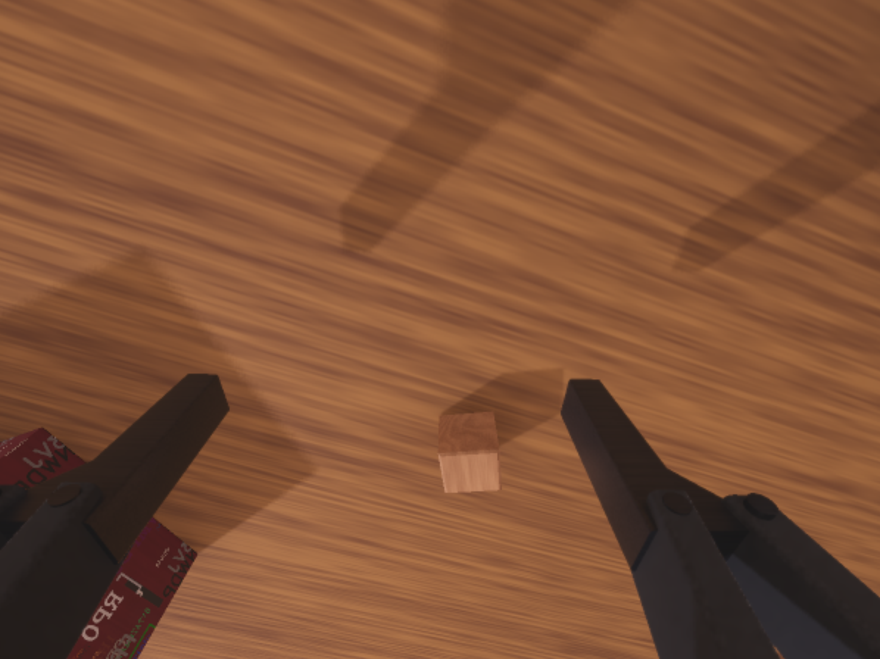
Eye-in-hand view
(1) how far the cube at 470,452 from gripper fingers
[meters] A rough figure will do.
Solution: Approximately 0.04 m.
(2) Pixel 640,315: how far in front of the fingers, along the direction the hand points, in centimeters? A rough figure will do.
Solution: About 3 cm along the axis.
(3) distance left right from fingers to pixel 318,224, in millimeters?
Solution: Close to 25 mm left.
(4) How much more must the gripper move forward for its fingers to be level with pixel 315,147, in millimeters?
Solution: Estimated 34 mm.
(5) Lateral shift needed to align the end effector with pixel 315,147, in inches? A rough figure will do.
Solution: About 1 in left.
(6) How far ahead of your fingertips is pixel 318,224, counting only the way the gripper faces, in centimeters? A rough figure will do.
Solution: Roughly 3 cm ahead of the tips.
